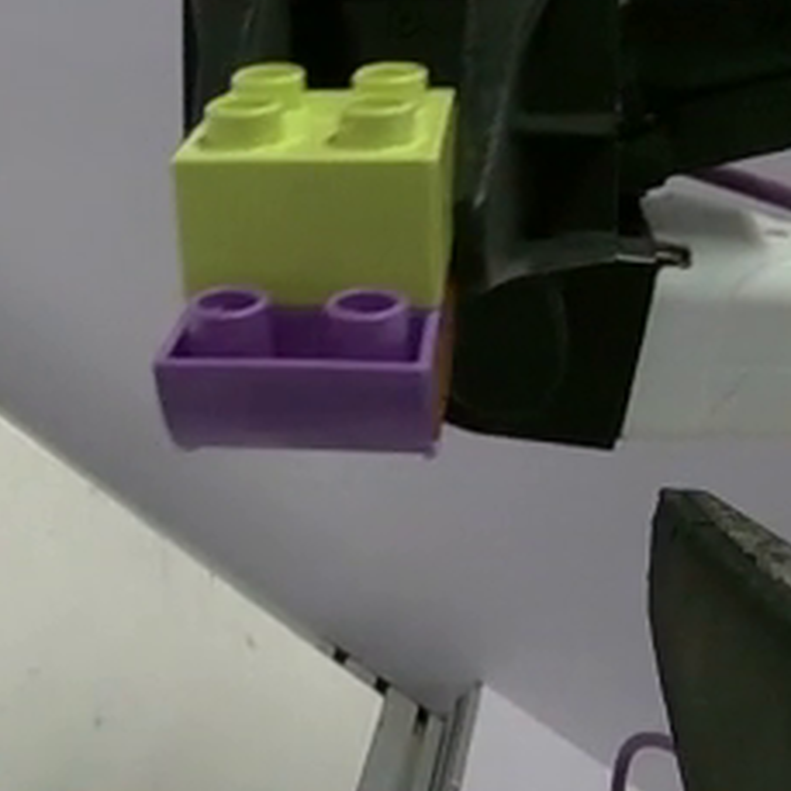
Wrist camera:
If the items were listed from top to bottom as they appear in the image, would the green lego near x=309, y=191 come after the purple lego near x=253, y=371? Return JSON.
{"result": "no"}

If you stood beside the camera facing the same way as the lens, which side is the purple lego near x=253, y=371 on, left or right? Return JSON.
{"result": "left"}

Is the strip of image to the left of the purple lego near x=253, y=371 wider than the strip to its right? Return JSON.
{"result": "no"}

